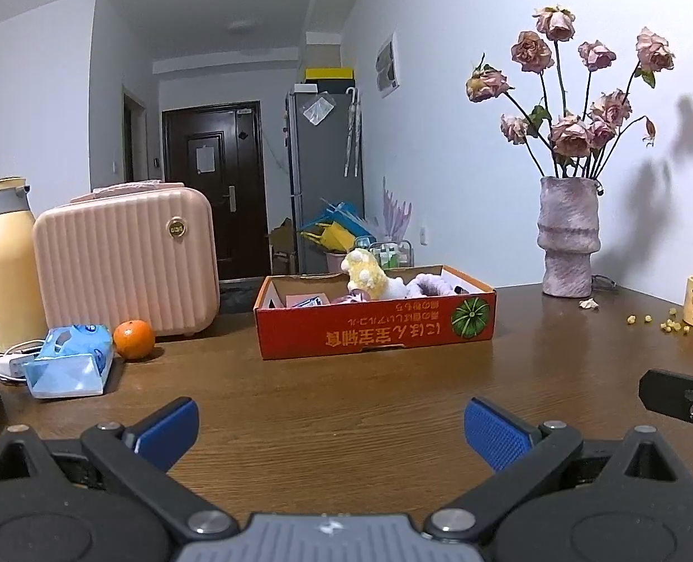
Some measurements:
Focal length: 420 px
From this vantage point, how far off is the blue tissue pack at (70, 361)? (Unit: metres) Digits only.
0.409

the yellow plush toy at (363, 274) or the red cardboard box at (377, 324) nearer to camera
red cardboard box

I want to know how far the spot at pixel (601, 561) is from the camera. (Unit: metres) Digits only.
0.041

Camera-to-wooden table at (363, 405) range? (Unit: metres) Digits only.
0.411

Where along the depth axis is the pink case at (125, 260), counting from the camera? (Unit: metres) Digits only.
0.579

Checking: how far is the spot at pixel (345, 63) from my camera right now? (Unit: metres) Digits only.
3.422

Need to know the nearer one: the spot at pixel (240, 86) or the spot at pixel (486, 389).
spot at pixel (486, 389)

So how far away from us is the spot at pixel (189, 9) in this picture? (Unit: metres) Digits only.
2.873

